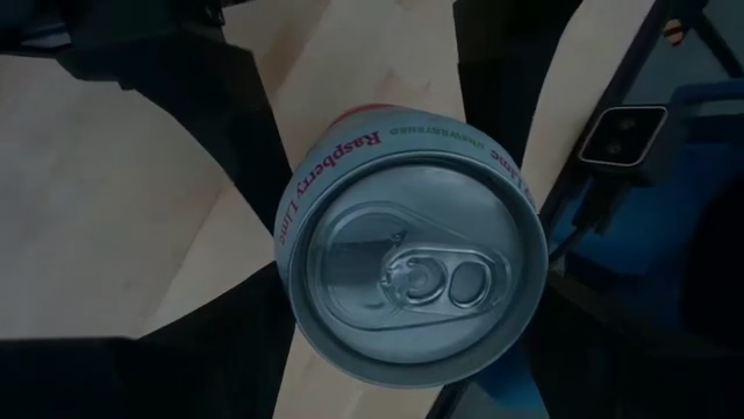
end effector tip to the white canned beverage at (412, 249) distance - 0.031 m
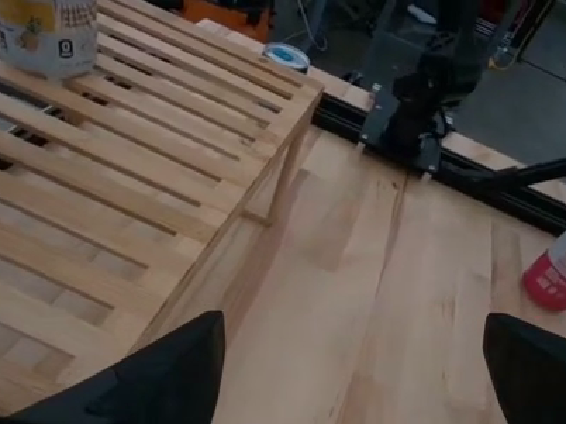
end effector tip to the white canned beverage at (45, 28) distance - 0.263 m
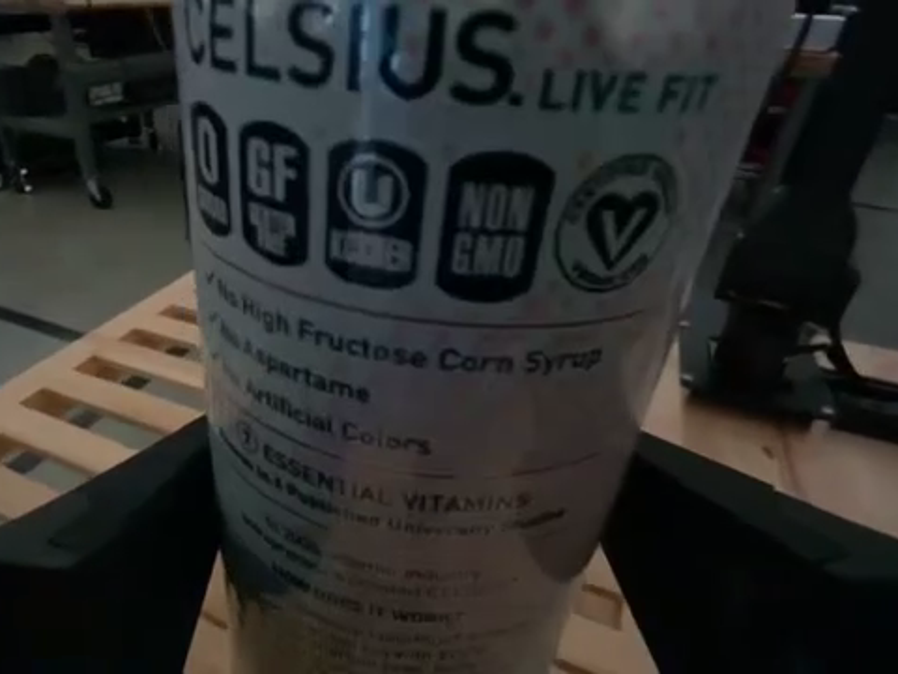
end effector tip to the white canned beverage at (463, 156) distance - 0.070 m
